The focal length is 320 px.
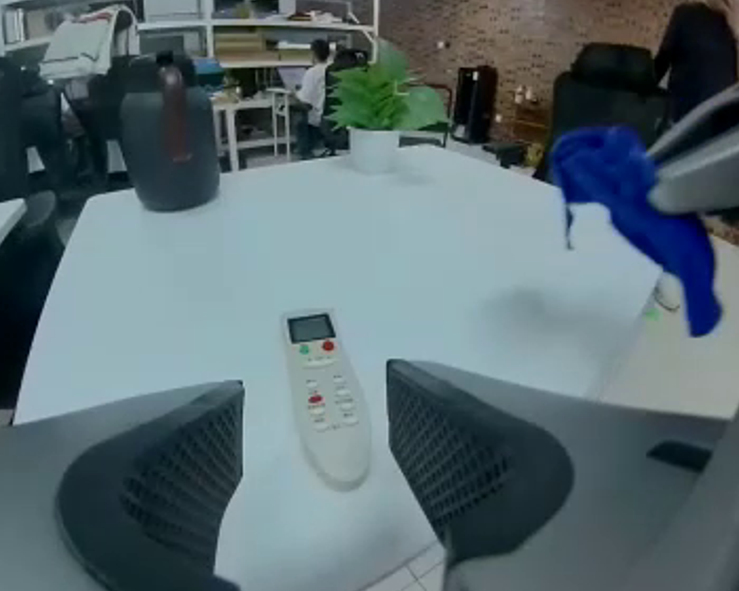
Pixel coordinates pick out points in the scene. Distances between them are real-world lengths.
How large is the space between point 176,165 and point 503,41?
4.88 m

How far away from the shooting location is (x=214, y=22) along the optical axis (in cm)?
193.1

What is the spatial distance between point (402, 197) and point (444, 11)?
538.7cm

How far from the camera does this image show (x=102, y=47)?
67.3cm

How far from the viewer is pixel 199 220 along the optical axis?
0.38m

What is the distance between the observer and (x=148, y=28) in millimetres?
1643

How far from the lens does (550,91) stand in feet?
10.71

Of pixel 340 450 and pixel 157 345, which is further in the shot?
pixel 157 345

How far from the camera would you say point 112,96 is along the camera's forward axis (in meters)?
0.91

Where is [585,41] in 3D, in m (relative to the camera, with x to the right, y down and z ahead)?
(2.672, -2.686, 2.648)

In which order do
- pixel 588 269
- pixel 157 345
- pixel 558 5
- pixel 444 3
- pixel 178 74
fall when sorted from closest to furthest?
pixel 157 345
pixel 178 74
pixel 588 269
pixel 558 5
pixel 444 3

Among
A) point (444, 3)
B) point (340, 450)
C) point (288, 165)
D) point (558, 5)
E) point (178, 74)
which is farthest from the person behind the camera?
point (444, 3)

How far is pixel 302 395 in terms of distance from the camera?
0.615ft

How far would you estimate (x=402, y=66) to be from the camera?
1.326ft

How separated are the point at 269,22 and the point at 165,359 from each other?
11.202 ft

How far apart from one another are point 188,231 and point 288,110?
108.76 inches

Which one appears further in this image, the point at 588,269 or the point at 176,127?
the point at 588,269

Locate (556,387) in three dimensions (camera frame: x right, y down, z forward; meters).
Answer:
(0.139, 0.072, 0.233)

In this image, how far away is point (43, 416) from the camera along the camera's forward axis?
0.15 meters

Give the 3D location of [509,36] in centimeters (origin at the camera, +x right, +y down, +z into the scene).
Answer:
(205.0, -326.9, 326.5)

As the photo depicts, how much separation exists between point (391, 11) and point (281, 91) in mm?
3479

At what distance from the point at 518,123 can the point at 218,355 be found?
4.51 meters

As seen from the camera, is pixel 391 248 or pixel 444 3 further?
pixel 444 3
